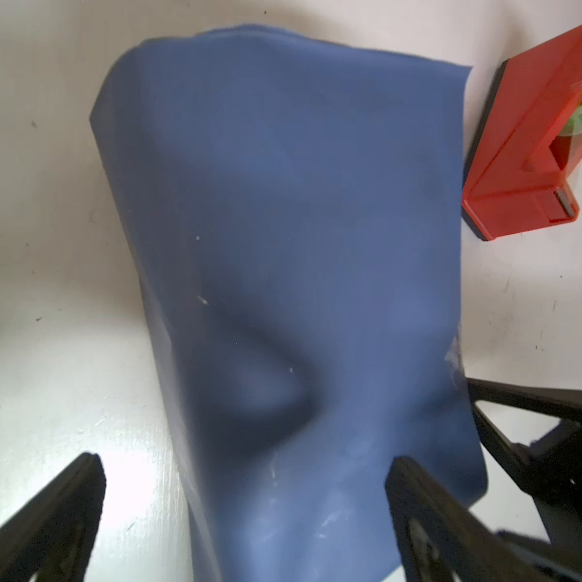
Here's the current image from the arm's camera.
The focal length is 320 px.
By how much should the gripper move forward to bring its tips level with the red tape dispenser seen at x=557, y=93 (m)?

Approximately 0.221 metres.

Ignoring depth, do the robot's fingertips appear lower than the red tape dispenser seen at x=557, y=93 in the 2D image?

Yes.

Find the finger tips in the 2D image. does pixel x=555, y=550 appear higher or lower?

In the 2D image, pixel x=555, y=550 appears lower than the finger tips.

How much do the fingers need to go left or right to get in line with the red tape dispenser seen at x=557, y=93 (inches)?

Estimate: 9.5 inches to the right.

